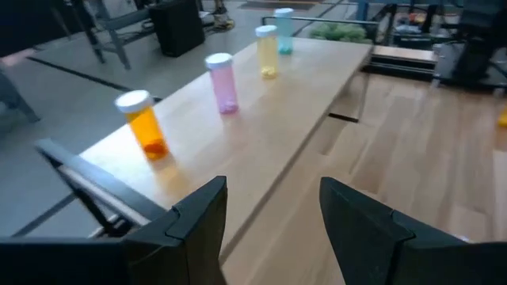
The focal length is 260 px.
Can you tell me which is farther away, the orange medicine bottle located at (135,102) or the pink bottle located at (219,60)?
the pink bottle
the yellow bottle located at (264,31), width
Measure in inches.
approximately 1.0 in
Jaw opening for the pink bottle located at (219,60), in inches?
approximately 0.9 in
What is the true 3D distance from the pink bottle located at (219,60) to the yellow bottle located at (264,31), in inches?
approximately 3.9 in
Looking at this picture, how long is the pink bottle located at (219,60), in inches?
approximately 2.5 in
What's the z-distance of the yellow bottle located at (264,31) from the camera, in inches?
approximately 12.5 in
